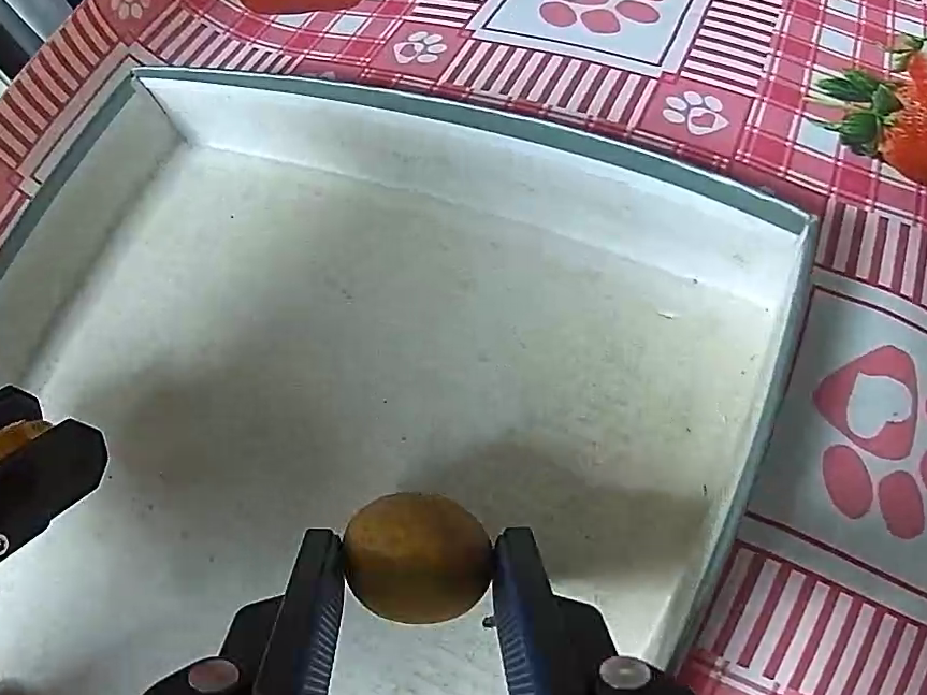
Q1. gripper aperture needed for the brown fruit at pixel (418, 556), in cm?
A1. Maybe 2.6 centimetres.

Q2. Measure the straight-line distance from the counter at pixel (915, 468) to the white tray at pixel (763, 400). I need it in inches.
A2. It's about 2.2 inches.

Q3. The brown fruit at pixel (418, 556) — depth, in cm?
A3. Somewhere near 11.0 centimetres.

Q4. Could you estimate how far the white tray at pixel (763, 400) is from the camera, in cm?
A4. That's 10.7 centimetres.

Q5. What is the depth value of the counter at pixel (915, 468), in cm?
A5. 11.9 centimetres.

